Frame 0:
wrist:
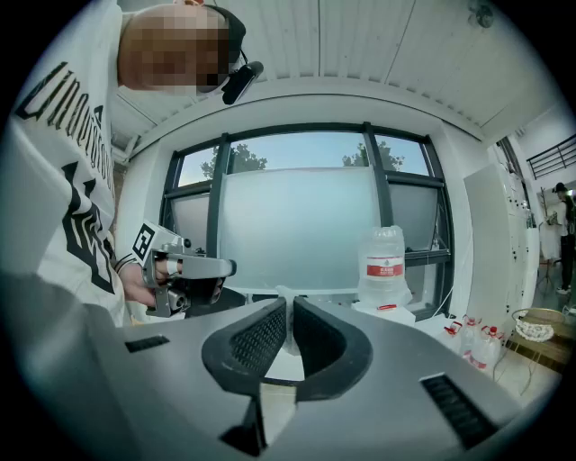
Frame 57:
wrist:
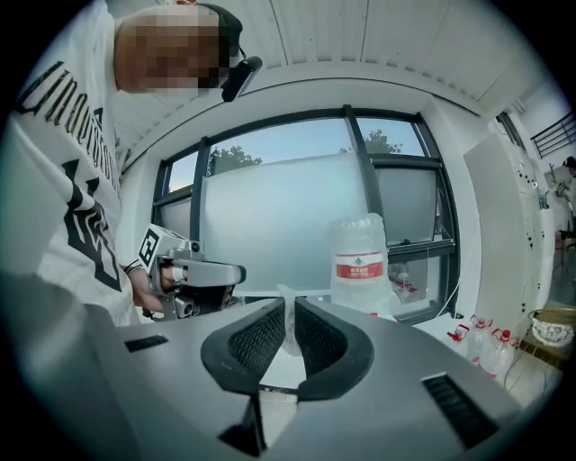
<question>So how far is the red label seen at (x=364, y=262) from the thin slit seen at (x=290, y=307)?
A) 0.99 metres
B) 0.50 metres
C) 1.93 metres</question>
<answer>B</answer>
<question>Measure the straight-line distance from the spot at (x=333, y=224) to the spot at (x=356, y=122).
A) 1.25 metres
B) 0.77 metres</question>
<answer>A</answer>
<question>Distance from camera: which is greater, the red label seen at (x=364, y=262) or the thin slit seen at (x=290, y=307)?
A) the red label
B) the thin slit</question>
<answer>A</answer>
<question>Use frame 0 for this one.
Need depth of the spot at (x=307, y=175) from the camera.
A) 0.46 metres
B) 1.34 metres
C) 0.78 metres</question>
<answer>B</answer>
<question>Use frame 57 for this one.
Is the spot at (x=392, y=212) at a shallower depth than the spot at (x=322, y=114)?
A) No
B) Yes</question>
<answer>B</answer>
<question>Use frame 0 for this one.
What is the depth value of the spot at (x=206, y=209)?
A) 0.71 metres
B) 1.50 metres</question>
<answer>B</answer>
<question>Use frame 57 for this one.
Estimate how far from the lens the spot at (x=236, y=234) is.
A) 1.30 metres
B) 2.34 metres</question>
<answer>A</answer>
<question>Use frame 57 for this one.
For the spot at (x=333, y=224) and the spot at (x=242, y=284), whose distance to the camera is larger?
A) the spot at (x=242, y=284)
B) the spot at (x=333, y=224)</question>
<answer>A</answer>
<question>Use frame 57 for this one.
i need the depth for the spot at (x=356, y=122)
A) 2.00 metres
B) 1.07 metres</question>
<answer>B</answer>
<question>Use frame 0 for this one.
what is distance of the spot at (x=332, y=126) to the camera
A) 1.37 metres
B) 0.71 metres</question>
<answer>A</answer>
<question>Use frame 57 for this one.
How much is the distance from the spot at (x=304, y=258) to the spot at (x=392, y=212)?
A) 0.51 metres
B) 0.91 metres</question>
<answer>B</answer>
